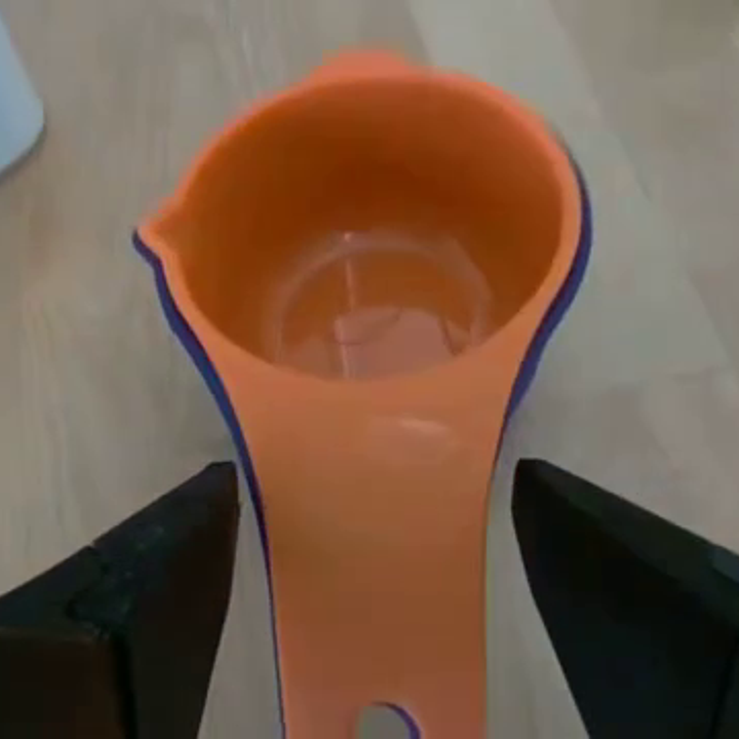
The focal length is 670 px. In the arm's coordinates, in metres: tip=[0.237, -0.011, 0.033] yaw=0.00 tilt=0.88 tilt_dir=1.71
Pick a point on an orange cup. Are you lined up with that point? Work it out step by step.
Orange cup: pixel (372, 290)
Where the gripper would land if it went straight down: (374, 492)
Error right in the image ≈ -0.001 m
Error up in the image ≈ 0.062 m
Image right, in the arm's axes = (cos(yaw), sin(yaw)) = (cos(0.00), sin(0.00)) = (1.000, 0.000)
Image up, in the arm's axes = (-sin(yaw), cos(yaw)) = (0.000, 1.000)
Move = error right × image right + error up × image up = -0.001 × (1.000, 0.000) + 0.062 × (0.000, 1.000) = (-0.001, 0.062) m
Target = tip + move = (0.237, -0.011) + (-0.001, 0.062) = (0.236, 0.051) m
Length of the move = √((-0.001)² + 0.062²) = 0.062 m
Lined up (within 0.02 m)? 0.062 ≥ 0.02, so no
